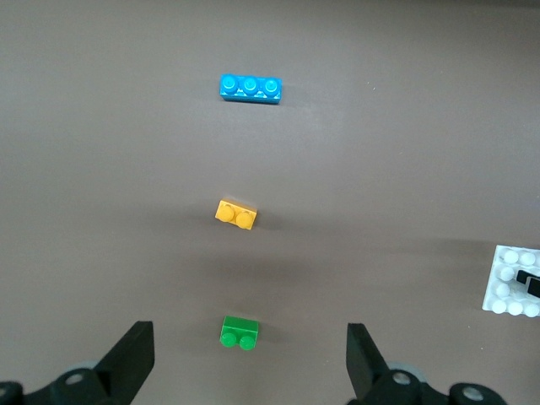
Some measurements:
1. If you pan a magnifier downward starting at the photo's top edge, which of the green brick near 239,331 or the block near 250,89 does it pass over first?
The block.
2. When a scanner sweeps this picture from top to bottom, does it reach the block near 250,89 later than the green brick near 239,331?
No.
